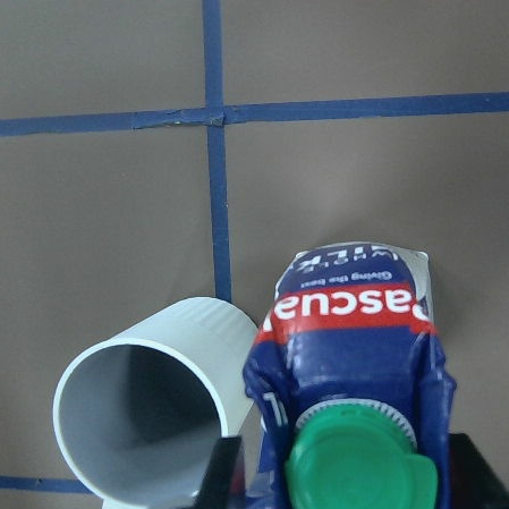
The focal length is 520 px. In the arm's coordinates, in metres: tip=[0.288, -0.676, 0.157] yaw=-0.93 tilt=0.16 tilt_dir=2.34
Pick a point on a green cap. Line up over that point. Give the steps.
Green cap: at (362, 488)
Where the gripper would land: (342, 465)
Gap right in the image ≈ 0.007 m
Gap up in the image ≈ 0.015 m (measured parallel to the ground, though from here the point appears below the landing spot)
Image right, in the arm's axes = (cos(yaw), sin(yaw)) = (cos(-0.93), sin(-0.93)) = (0.598, -0.802)
Image up, in the arm's axes = (-sin(yaw), cos(yaw)) = (0.802, 0.598)
Move = gap right × image right + gap up × image up = 0.007 × (0.598, -0.802) + 0.015 × (0.802, 0.598) = (0.016, 0.003) m
Goal = tip + move = (0.288, -0.676) + (0.016, 0.003) = (0.304, -0.673) m
Length of the move = √(0.016² + 0.003²) = 0.016 m
Lined up already (within 0.02 m)? 0.016 < 0.02, so yes
